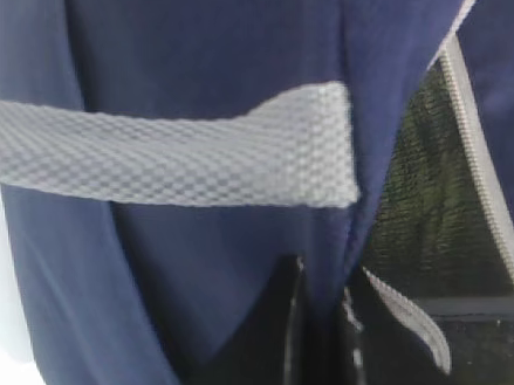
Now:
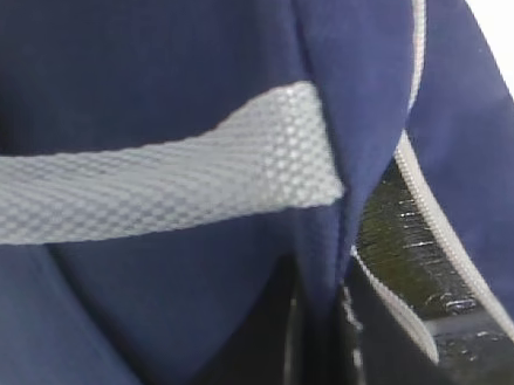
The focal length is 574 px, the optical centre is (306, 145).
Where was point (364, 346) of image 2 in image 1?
on the gripper
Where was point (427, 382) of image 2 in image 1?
on the gripper
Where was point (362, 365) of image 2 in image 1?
on the gripper
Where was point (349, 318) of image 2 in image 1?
on the gripper
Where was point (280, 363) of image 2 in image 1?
on the gripper
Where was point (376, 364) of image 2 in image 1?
on the gripper
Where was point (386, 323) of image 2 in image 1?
on the gripper
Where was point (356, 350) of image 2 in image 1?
on the gripper
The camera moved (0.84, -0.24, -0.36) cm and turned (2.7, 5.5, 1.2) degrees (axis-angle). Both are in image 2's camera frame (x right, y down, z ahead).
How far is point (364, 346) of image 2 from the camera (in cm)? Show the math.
Same point in image 1: it moves with the camera, so can't triangulate
Depth by eye ≈ 8.2 cm
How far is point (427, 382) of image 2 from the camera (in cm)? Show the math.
Same point in image 1: it moves with the camera, so can't triangulate
Depth by eye ≈ 7.3 cm
